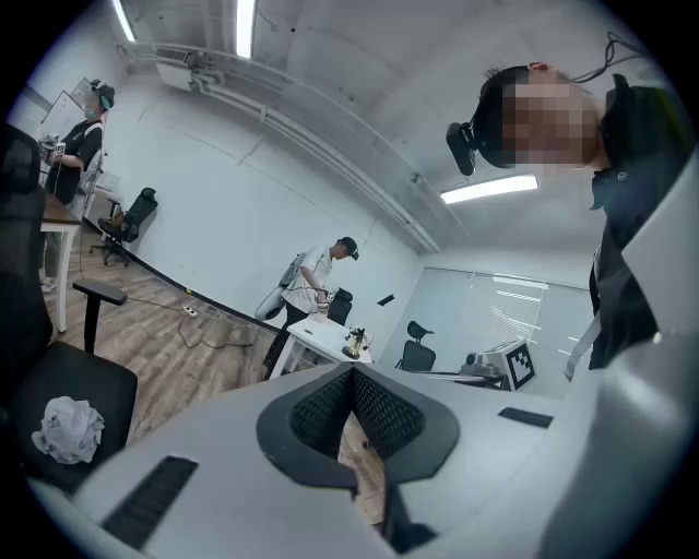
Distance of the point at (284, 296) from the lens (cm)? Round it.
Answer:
approximately 150cm
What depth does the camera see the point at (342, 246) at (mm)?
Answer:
approximately 1618mm
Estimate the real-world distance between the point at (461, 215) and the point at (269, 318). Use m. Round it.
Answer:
approximately 3.63m
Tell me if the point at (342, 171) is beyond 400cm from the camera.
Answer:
no
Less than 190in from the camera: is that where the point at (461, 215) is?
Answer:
yes
